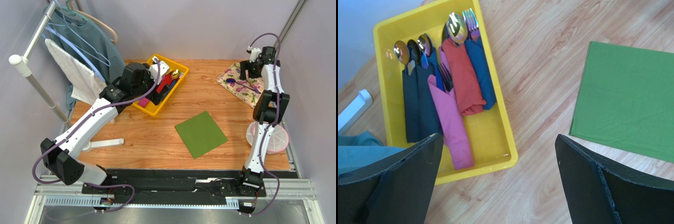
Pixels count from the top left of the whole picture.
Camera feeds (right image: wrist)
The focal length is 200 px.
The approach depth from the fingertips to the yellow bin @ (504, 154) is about 12 centimeters.
